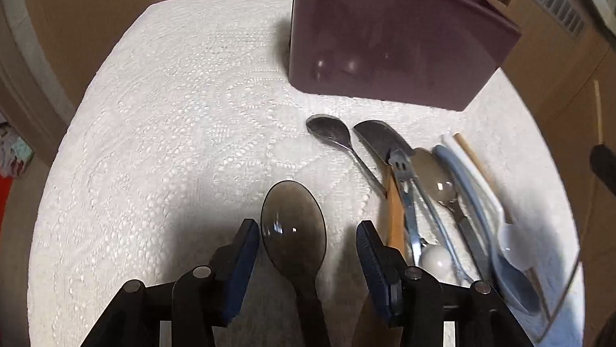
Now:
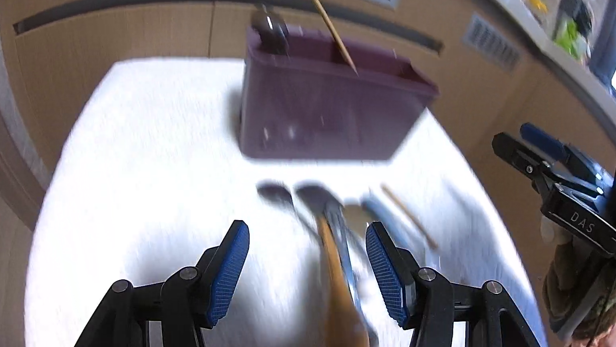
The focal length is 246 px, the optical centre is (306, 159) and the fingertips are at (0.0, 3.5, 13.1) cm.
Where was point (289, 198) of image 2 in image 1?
[347, 138]
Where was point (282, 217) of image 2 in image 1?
[337, 158]
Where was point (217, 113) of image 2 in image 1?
[262, 40]
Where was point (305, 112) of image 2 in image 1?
[366, 44]
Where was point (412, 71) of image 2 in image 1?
[490, 6]
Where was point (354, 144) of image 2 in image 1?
[423, 87]
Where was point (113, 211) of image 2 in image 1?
[134, 151]
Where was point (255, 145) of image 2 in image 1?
[306, 74]
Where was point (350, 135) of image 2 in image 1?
[418, 77]
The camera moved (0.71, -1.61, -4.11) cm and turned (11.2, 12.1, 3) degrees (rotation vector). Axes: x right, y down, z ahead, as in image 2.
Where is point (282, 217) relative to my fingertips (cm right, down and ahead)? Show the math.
Match in image 1: (337, 158)
Lens distortion: small
Without the rotation = (337, 158) rotated by (-11.2, -12.1, -3) degrees = (286, 206)
Parallax in y = 206 - 217 = -11 px
Pixels from centre = 206 - 159 = 47 px
Depth = (focal length × move down - pixels from centre × move ahead) / parallax = (246 × (-1.61) - 47 × (-4.11)) / (-11) = (-396.06 - (-193.17)) / (-11) = -202.89 / (-11) = 18.4 cm
Right of the camera = (x - centre x) × depth / focal length = (282 - 306) × 18.4 / 246 = -1.8 cm
Down from the camera = (y - centre y) × depth / focal length = (217 - 159) × 18.4 / 246 = 4.3 cm
Offset = (right, down, depth) - fingertips = (-1.8, 4.3, 18.4) - (0.0, 3.5, 13.1) = (-1.8, 0.8, 5.3) cm
Would the fingertips close on that exact spot? no
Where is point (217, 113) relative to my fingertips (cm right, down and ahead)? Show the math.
Match in image 1: (262, 40)
Lens distortion: too large to triangulate
Depth ≈ 26.0 cm
Right of the camera ≈ -9.9 cm
Down from the camera ≈ -5.2 cm
Offset = (right, down, depth) - fingertips = (-9.9, -5.2, 26.0) - (0.0, 3.5, 13.1) = (-9.9, -8.7, 12.9) cm
Would the fingertips close on that exact spot? no
